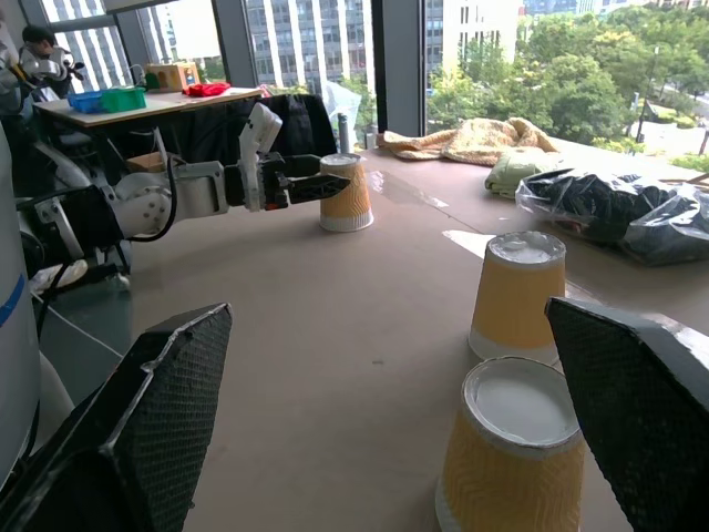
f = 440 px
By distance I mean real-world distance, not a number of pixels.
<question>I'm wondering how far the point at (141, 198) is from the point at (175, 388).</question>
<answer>Approx. 0.438 m.</answer>
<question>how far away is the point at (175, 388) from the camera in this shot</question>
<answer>Approx. 0.072 m.</answer>
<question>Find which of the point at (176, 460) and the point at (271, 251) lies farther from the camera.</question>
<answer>The point at (271, 251).</answer>
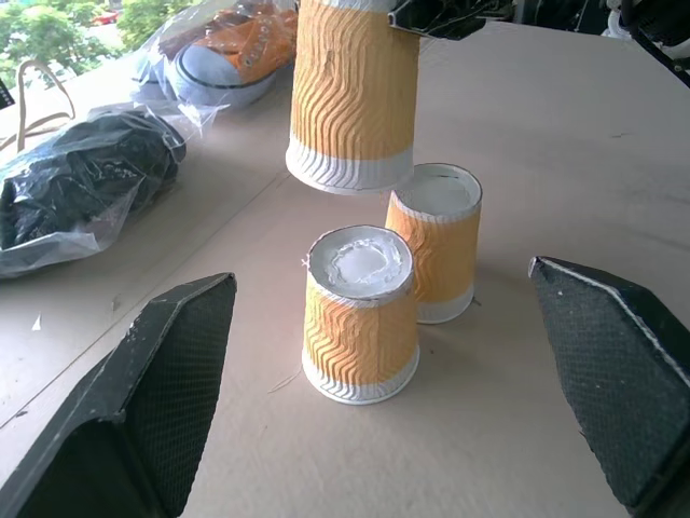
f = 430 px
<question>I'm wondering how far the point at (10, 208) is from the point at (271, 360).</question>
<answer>Approx. 0.208 m.</answer>
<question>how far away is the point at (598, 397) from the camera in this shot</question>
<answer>Approx. 0.074 m.</answer>
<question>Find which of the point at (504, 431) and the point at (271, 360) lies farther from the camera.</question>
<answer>The point at (271, 360).</answer>
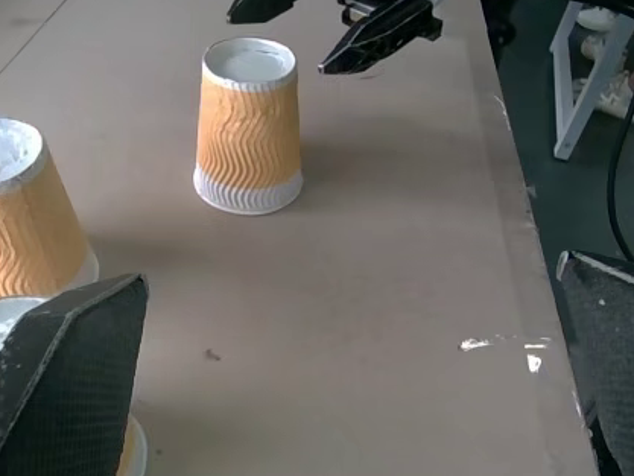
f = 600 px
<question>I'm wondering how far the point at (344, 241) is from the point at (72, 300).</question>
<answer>Approx. 0.281 m.</answer>
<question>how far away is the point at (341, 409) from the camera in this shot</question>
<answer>Approx. 0.277 m.</answer>
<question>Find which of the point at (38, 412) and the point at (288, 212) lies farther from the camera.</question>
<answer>The point at (288, 212).</answer>
